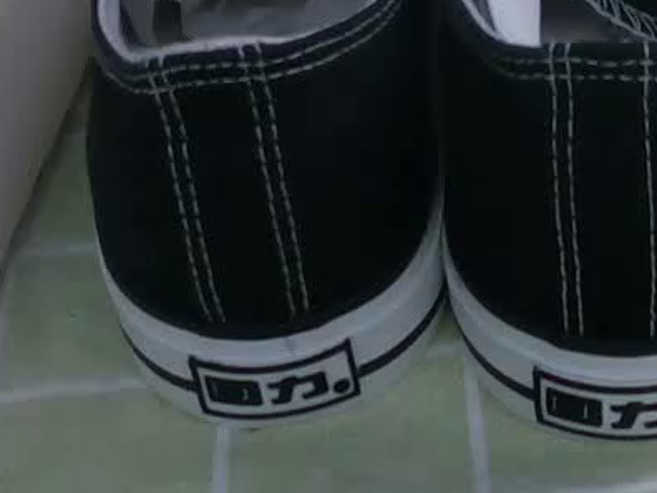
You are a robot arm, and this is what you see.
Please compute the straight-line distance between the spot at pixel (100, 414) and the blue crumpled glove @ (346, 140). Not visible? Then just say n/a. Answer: n/a
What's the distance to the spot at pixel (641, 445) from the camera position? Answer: roughly 278 mm
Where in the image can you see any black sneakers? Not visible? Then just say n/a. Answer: (634, 166)
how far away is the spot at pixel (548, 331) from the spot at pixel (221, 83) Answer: roughly 72 mm
